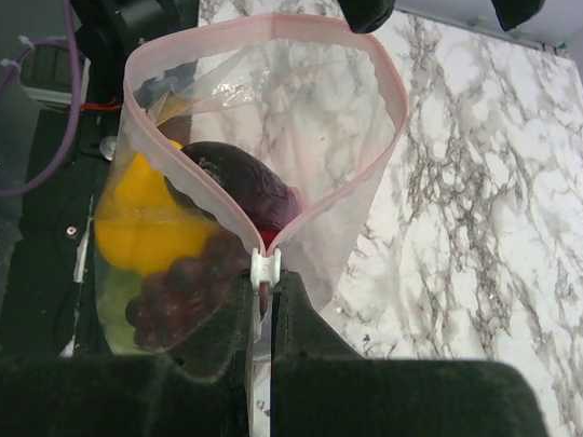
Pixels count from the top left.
depth of the spot at pixel (382, 27): 66.2 cm
camera range to the spot at pixel (460, 355): 51.0 cm
the spot at pixel (423, 330) or the spot at pixel (437, 53) in front: The spot at pixel (423, 330)
